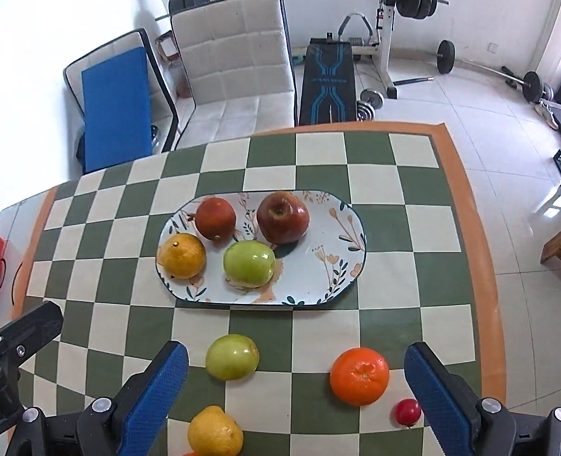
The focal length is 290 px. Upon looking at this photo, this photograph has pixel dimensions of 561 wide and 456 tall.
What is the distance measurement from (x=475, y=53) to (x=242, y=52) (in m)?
2.074

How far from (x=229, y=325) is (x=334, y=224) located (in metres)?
0.185

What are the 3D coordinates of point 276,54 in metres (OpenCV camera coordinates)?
(-0.022, -0.620, 0.889)

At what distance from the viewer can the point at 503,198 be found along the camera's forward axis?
1164 millimetres

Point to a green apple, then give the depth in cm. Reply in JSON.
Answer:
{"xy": [232, 357], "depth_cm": 27.4}

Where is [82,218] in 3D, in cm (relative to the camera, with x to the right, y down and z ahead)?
(-38.9, -3.2, 47.0)

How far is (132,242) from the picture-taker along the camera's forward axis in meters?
0.420

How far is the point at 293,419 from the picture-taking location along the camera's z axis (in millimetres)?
272

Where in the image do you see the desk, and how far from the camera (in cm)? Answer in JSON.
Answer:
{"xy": [446, 247], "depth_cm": 34.6}

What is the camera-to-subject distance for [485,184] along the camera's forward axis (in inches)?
47.77

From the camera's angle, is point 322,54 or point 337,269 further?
point 322,54

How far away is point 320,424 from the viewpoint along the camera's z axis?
10.43 inches

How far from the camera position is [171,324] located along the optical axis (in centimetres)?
34.7

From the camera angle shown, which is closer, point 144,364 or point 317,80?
point 144,364

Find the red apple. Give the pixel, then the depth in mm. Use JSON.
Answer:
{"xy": [283, 217], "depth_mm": 328}

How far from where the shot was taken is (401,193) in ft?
1.297

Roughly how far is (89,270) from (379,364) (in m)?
0.460

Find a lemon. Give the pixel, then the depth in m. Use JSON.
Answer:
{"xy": [214, 433], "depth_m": 0.228}

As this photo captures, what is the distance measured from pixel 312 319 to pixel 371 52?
204.9 centimetres

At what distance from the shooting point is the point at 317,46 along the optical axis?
1600 mm

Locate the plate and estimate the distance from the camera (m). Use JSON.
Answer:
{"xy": [344, 247], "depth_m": 0.354}

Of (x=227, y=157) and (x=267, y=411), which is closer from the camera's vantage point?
(x=267, y=411)
